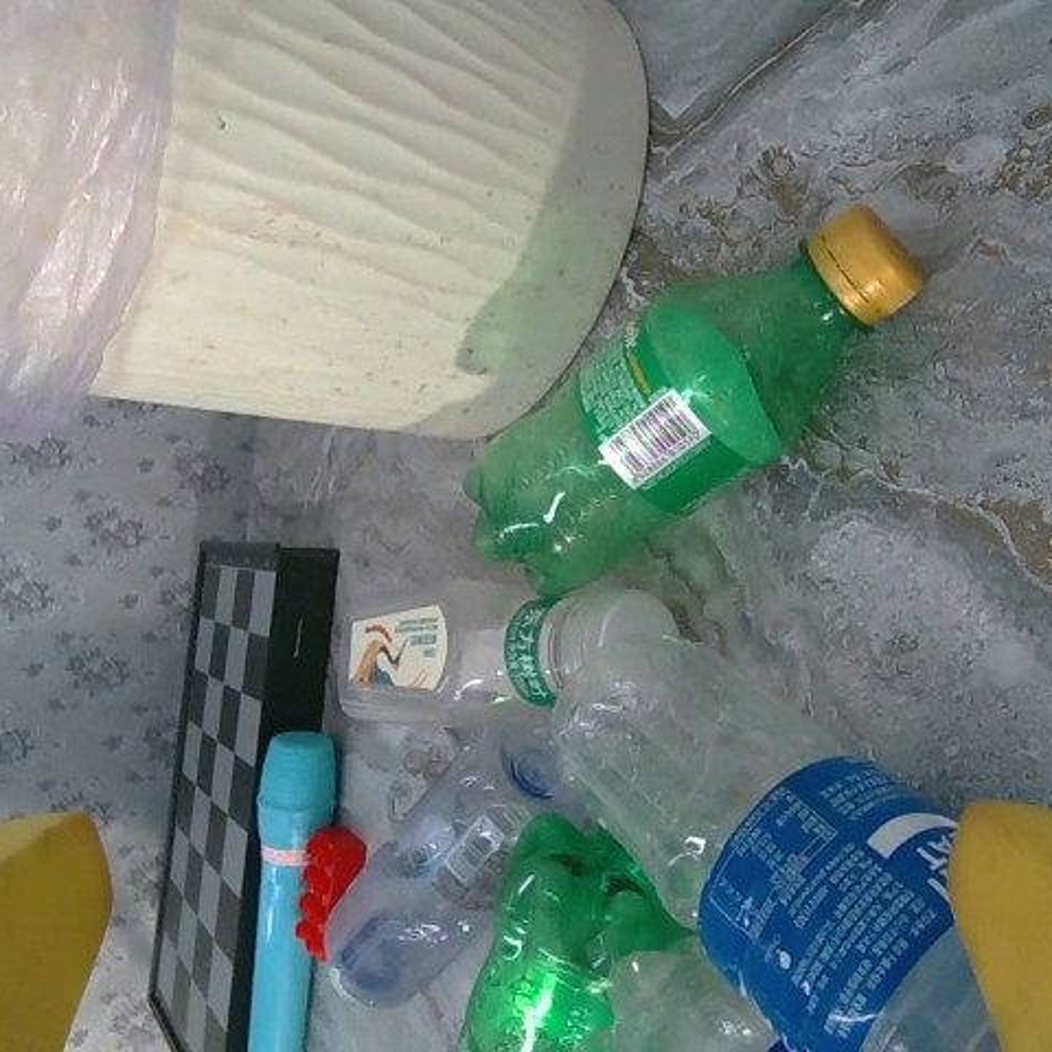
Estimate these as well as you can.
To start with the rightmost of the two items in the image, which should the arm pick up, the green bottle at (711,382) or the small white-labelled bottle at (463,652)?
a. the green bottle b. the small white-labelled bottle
a
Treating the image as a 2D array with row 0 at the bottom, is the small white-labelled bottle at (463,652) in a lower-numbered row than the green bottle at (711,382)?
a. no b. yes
b
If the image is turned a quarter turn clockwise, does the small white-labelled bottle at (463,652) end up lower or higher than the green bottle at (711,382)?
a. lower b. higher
b
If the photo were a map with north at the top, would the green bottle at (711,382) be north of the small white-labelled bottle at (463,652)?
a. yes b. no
a
